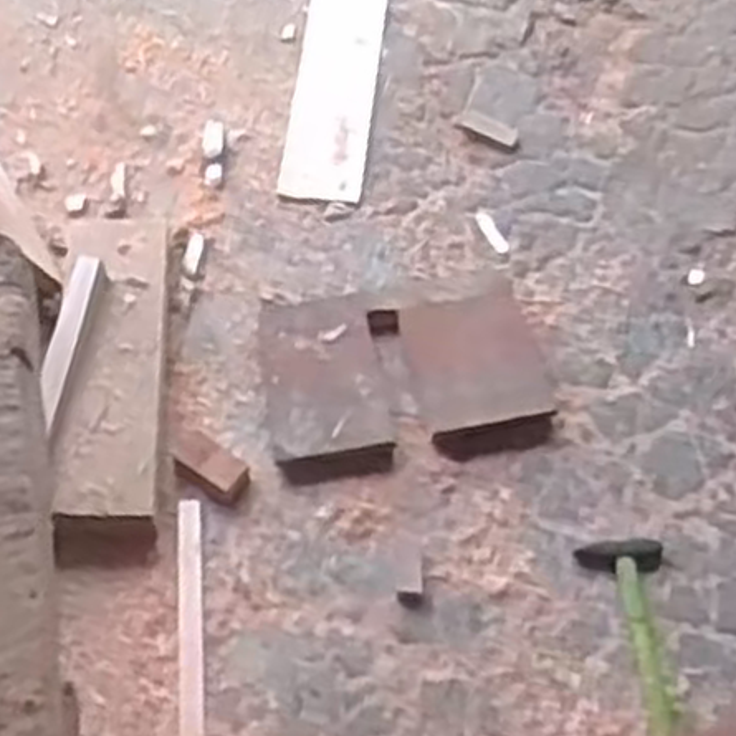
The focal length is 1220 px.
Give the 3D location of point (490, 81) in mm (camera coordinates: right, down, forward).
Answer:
(170, -397, 1670)

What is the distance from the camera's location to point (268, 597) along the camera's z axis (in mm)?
1323

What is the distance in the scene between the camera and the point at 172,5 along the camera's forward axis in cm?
172.8

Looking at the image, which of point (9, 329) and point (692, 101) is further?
point (692, 101)

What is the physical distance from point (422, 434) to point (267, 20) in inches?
27.14

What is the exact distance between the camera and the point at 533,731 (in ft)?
4.170

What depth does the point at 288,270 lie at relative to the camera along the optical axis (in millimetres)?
1510

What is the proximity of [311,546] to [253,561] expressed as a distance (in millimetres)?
63

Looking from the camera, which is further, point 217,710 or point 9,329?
point 217,710

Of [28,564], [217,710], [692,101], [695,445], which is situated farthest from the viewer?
[692,101]

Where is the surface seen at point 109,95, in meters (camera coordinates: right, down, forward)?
(-0.358, -0.377, 1.647)

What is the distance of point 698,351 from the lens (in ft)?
4.839

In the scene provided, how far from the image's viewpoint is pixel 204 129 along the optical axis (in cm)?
156.8

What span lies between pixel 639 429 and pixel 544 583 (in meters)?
0.216

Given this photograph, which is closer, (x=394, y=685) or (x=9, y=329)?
(x=9, y=329)

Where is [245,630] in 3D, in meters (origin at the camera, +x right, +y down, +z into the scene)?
(-0.127, 0.264, 1.306)

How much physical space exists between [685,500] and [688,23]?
28.12 inches

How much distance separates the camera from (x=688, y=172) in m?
1.586

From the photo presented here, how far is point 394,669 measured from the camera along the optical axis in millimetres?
1296

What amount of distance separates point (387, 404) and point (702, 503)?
35.3 centimetres

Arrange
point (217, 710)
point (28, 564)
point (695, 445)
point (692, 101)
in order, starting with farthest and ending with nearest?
point (692, 101) → point (695, 445) → point (217, 710) → point (28, 564)

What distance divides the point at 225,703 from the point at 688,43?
3.494ft

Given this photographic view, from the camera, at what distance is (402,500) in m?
1.371
